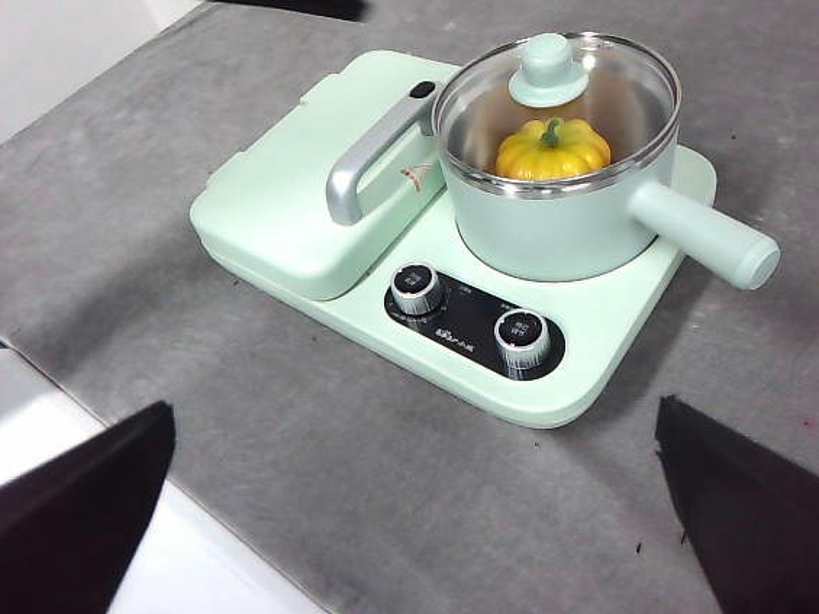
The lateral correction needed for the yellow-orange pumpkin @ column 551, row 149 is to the right.
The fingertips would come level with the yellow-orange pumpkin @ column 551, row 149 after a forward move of 34.6 centimeters.
